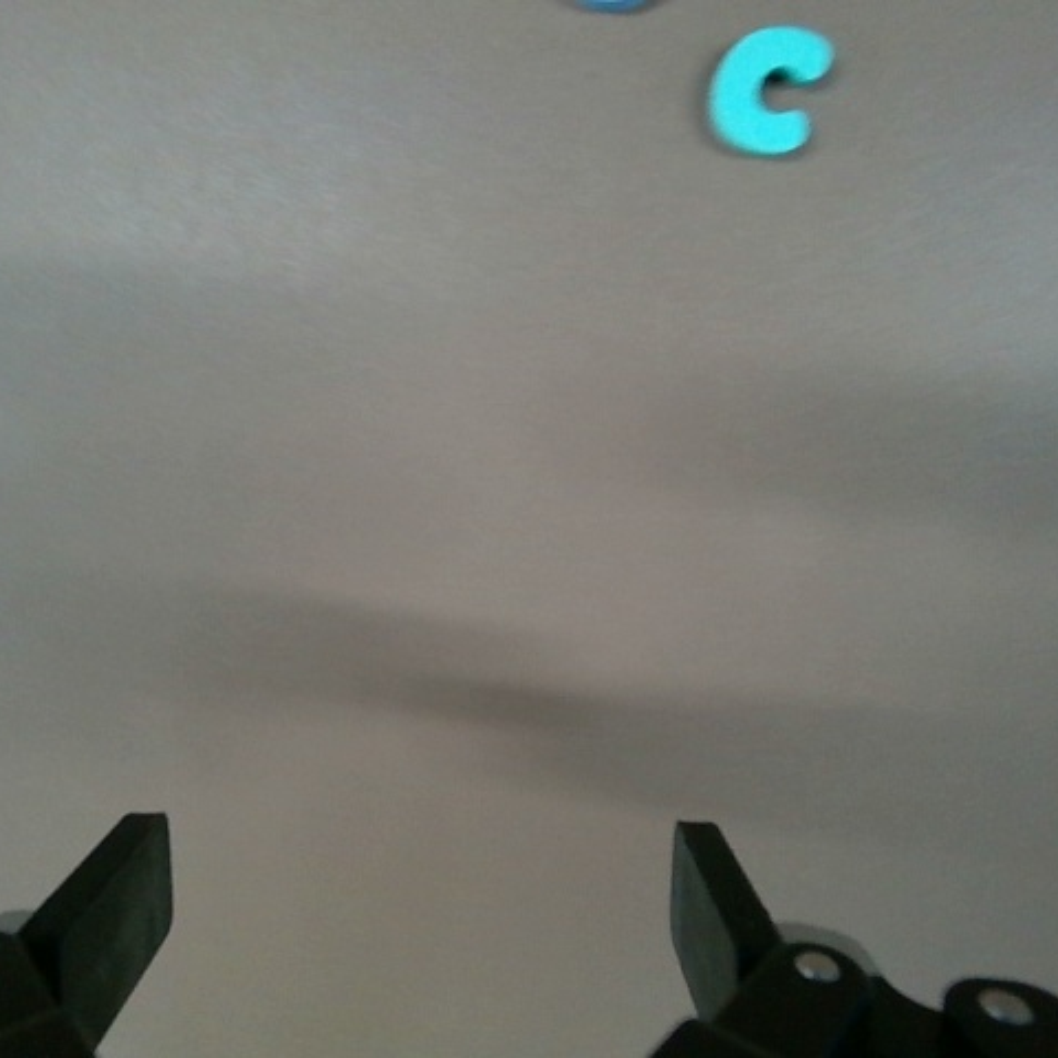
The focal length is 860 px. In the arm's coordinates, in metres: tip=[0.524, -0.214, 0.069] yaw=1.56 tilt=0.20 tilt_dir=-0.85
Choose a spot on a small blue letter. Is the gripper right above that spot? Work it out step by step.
Small blue letter: at (790, 54)
Where the gripper would land: (481, 699)
Gap right in the image ≈ 0.070 m
Gap up in the image ≈ 0.156 m
Image right, in the arm's axes = (cos(yaw), sin(yaw)) = (cos(1.56), sin(1.56)) = (0.011, 1.000)
Image up, in the arm's axes = (-sin(yaw), cos(yaw)) = (-1.000, 0.011)
Move = gap right × image right + gap up × image up = 0.070 × (0.011, 1.000) + 0.156 × (-1.000, 0.011) = (-0.155, 0.072) m
Target = tip + move = (0.524, -0.214) + (-0.155, 0.072) = (0.369, -0.142) m
Length of the move = √((-0.155)² + 0.072²) = 0.171 m
Lined up (within 0.02 m)? 0.171 ≥ 0.02, so no
